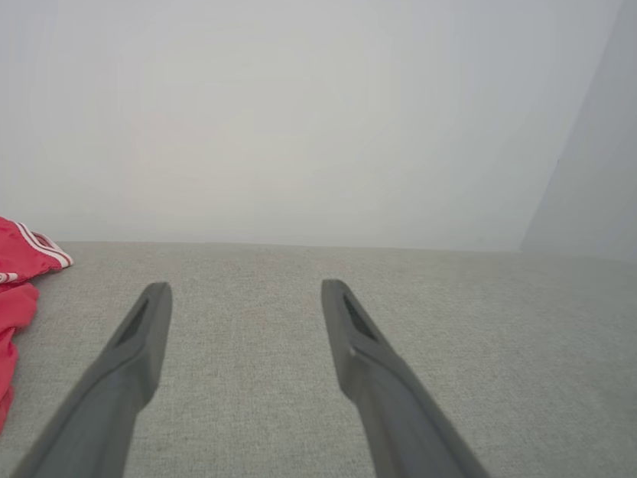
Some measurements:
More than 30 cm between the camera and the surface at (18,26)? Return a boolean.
true

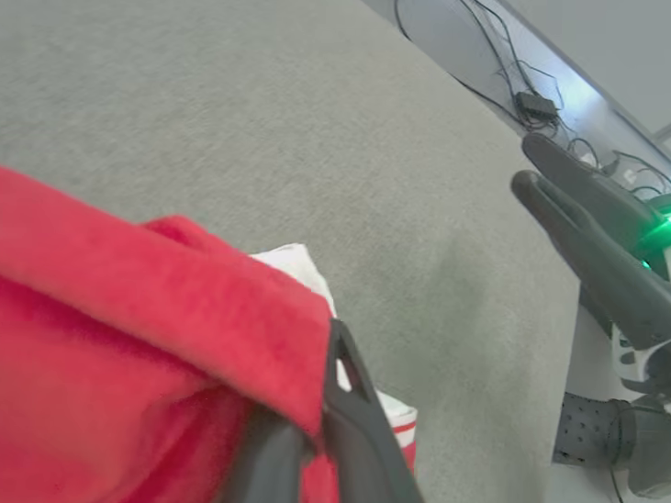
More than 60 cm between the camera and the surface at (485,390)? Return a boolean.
false

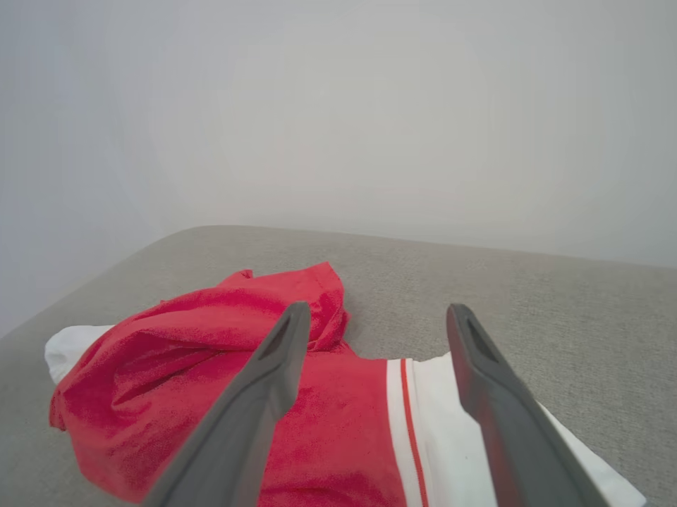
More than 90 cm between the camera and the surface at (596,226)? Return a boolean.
false

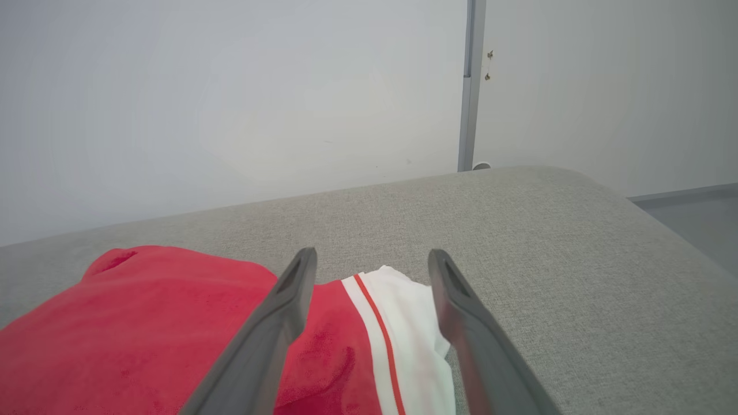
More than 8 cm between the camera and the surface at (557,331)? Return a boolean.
true

